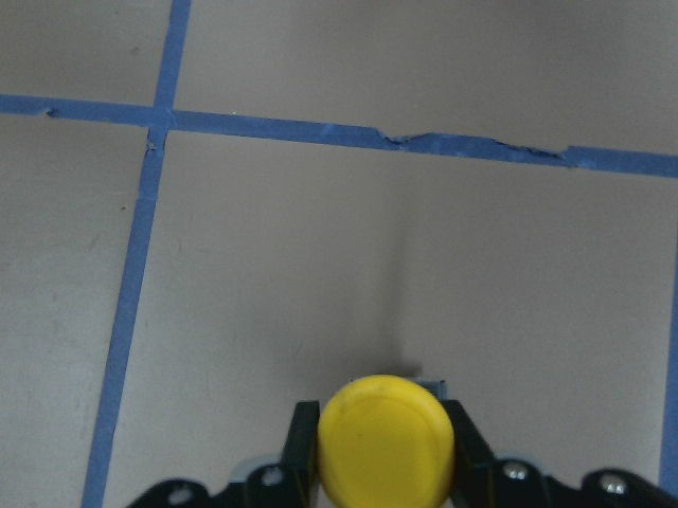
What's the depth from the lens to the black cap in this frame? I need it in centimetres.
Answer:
not in view
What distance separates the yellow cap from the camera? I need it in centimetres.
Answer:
13.5 cm
